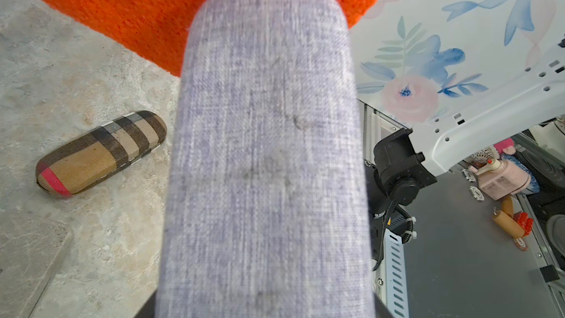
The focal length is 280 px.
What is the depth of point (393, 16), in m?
0.597
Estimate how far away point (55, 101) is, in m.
0.390
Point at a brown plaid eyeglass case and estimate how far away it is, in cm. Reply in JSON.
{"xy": [96, 155], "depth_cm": 33.1}
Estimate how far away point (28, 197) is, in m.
0.309
